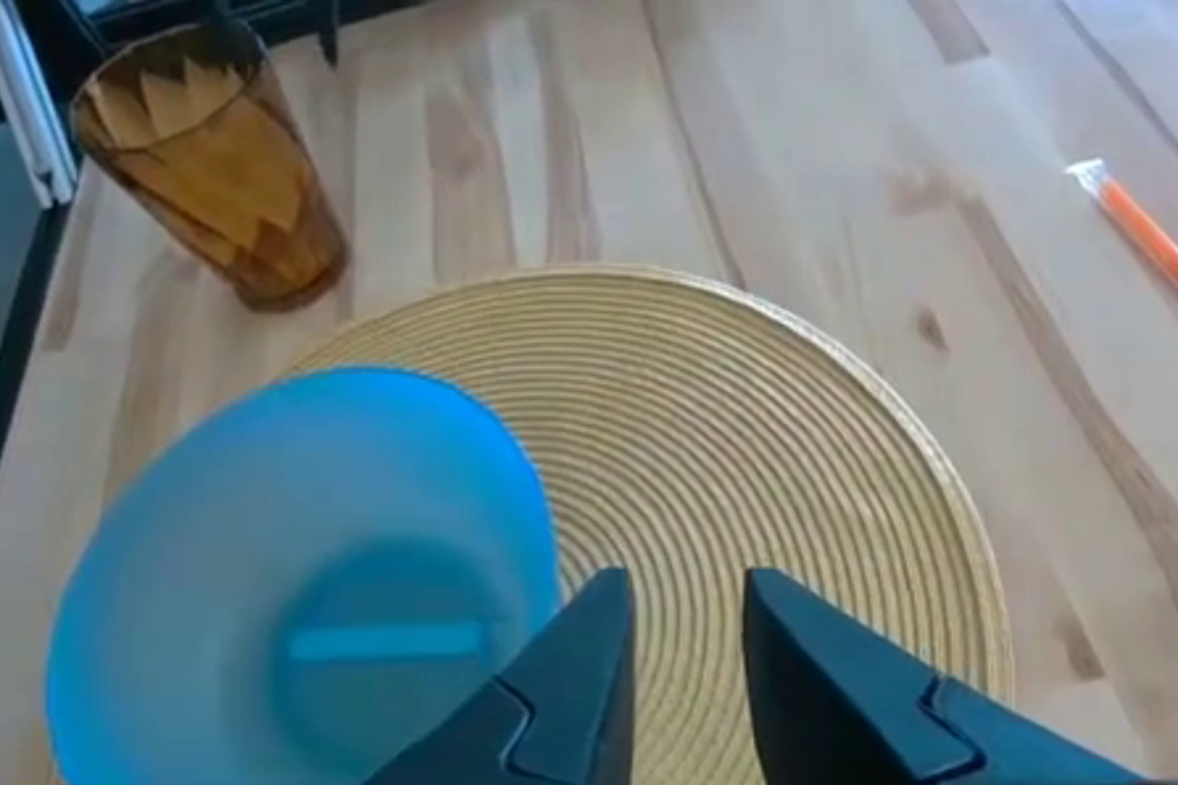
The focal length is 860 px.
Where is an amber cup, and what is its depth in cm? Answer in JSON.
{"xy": [172, 80], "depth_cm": 38.2}
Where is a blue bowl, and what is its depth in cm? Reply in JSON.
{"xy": [314, 580], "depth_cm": 34.5}
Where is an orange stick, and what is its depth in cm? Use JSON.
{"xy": [1092, 175], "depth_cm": 38.8}
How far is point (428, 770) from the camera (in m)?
0.060
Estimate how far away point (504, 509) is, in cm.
30.9
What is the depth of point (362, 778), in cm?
30.4
